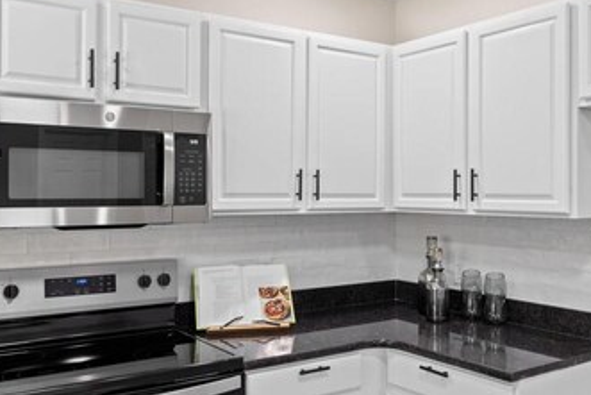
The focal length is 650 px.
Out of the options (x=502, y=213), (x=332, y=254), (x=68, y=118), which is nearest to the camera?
(x=68, y=118)

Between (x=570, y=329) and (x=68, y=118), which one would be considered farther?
(x=570, y=329)

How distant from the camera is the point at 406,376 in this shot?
8.21 ft

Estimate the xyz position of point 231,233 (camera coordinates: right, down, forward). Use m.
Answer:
(-0.29, 0.16, 2.93)

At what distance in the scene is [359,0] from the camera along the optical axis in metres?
3.37

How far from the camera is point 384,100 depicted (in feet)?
9.89

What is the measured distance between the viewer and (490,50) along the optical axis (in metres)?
2.56

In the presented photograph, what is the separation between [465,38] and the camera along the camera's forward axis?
8.73 ft

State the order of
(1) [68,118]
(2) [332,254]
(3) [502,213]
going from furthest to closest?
(2) [332,254], (3) [502,213], (1) [68,118]

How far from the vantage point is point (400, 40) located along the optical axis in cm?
346

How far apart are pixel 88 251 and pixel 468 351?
152 cm

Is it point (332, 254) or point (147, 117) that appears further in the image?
point (332, 254)

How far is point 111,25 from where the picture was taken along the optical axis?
230 centimetres

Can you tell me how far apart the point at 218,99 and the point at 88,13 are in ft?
1.88

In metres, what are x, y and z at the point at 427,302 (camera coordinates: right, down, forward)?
(0.60, 0.48, 2.92)

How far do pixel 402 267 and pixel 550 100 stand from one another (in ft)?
4.43

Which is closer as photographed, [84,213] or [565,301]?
[84,213]

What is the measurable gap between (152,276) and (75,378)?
0.75 meters

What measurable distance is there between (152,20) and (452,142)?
1.31 m

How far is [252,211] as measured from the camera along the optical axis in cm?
264

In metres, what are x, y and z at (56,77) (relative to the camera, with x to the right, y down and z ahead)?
(-0.81, -0.41, 2.20)

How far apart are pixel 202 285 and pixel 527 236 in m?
1.42

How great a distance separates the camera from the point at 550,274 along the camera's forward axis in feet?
8.88
